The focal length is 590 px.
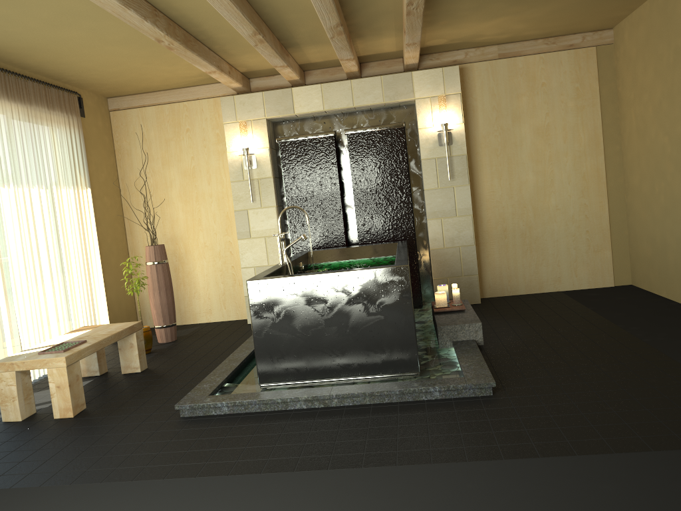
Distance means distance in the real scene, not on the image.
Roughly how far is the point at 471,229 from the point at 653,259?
1715 mm

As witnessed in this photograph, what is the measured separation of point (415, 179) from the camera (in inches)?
250

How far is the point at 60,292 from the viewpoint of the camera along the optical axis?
5.34m

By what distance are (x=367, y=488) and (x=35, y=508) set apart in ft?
4.83

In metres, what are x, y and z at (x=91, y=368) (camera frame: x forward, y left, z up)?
(4.82, 2.04, -1.00)

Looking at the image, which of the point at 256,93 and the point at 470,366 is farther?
the point at 256,93

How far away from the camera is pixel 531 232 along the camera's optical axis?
20.6 feet

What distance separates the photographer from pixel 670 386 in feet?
10.5

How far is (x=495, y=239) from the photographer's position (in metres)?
6.33

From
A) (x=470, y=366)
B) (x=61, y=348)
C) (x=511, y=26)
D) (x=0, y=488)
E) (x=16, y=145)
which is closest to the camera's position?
(x=0, y=488)

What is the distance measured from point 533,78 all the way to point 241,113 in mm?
3074

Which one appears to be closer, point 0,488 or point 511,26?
point 0,488

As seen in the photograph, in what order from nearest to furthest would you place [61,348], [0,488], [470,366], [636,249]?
1. [0,488]
2. [470,366]
3. [61,348]
4. [636,249]

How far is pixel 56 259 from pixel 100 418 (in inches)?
84.2

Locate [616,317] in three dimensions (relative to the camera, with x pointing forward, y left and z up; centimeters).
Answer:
(488, -228, -59)

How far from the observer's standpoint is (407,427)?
3.04 meters

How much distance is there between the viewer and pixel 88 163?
611 centimetres

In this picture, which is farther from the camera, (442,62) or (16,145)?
(442,62)

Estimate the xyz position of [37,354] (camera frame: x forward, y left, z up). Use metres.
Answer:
(3.95, 2.03, -0.73)

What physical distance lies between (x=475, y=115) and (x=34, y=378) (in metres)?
4.87

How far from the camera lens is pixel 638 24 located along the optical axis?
5.41 m

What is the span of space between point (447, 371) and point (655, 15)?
3.63 meters

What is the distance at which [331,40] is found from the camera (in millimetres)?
4820
